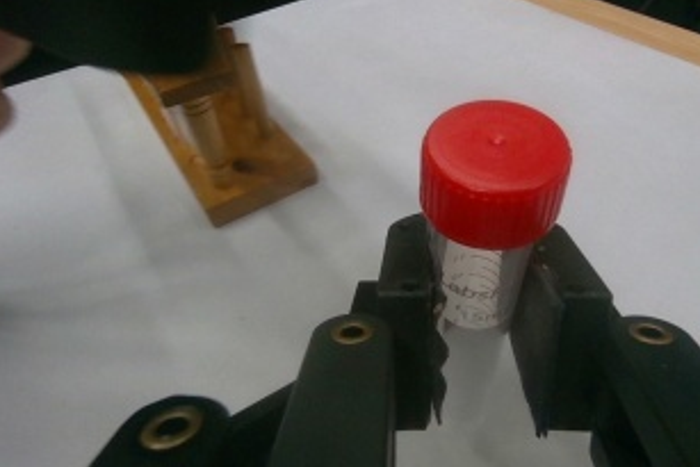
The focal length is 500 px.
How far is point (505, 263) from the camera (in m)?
0.066
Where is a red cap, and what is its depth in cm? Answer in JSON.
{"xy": [495, 151], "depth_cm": 5.7}
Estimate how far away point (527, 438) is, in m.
0.191
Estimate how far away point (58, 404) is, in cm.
20.8
